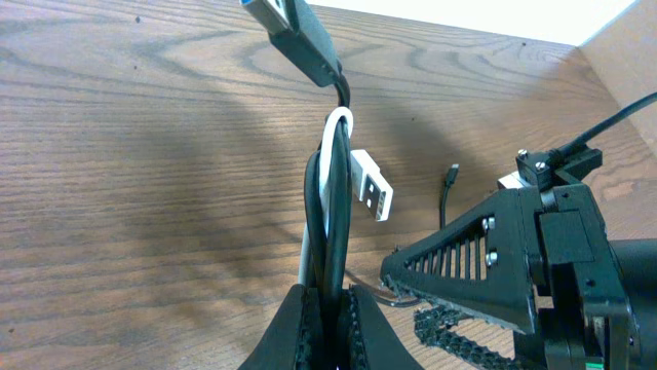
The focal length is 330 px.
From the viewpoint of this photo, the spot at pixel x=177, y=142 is 28.5cm away.
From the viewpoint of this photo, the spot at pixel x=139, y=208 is 25.0cm away.
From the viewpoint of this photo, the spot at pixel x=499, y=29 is 61.9cm away.
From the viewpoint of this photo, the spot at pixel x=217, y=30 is 35.7cm away.
